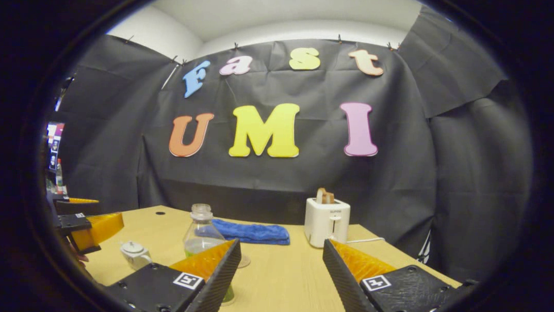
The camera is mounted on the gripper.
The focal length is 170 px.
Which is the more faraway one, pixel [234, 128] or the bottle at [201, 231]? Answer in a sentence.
Checking pixel [234, 128] against the bottle at [201, 231], the farther from the camera turns out to be pixel [234, 128].
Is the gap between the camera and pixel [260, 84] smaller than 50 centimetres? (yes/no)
no
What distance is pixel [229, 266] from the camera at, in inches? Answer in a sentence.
Measured from the camera, pixel [229, 266] is 3.7 inches away.
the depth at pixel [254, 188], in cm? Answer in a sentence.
Along the camera's viewing axis, pixel [254, 188] is 76.9 centimetres out.
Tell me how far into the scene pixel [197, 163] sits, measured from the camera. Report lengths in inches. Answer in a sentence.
The estimated depth of pixel [197, 163] from the camera is 33.7 inches.
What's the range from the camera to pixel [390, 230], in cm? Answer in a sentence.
The distance from the camera to pixel [390, 230] is 58.6 centimetres.
